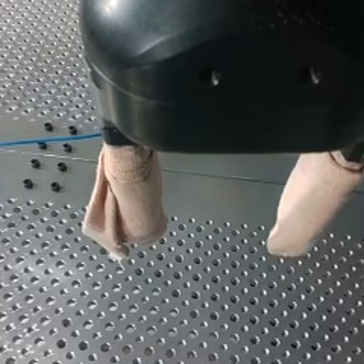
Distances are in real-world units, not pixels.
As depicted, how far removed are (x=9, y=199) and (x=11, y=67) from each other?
0.225 metres

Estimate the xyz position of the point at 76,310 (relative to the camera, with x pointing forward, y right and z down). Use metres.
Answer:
(0.443, -0.101, 0.123)

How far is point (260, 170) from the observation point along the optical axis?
57.3cm

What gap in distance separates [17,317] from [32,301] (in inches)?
0.79

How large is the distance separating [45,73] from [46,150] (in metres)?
0.143

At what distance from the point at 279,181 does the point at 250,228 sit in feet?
0.272

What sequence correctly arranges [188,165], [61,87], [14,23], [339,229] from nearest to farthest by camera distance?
[339,229], [188,165], [61,87], [14,23]

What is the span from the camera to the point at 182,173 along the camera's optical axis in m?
0.559

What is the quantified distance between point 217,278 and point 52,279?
6.58 inches

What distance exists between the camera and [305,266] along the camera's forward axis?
0.494 metres

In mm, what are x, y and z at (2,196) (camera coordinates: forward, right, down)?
(518, -199, 16)

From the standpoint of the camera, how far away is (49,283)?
458 mm

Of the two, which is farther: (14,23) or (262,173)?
(14,23)

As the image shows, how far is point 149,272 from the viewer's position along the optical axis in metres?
0.474

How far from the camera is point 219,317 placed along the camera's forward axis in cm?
44.9

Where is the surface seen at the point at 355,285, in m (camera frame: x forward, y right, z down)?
(0.485, 0.186, 0.111)

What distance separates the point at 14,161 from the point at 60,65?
7.07 inches

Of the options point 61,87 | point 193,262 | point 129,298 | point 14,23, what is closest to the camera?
point 129,298

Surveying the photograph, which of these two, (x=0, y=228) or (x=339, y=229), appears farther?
(x=339, y=229)

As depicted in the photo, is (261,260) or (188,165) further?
(188,165)

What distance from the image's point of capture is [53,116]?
0.601 meters

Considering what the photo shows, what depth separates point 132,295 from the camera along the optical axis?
45.7 centimetres

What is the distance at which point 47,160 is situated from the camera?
555 mm
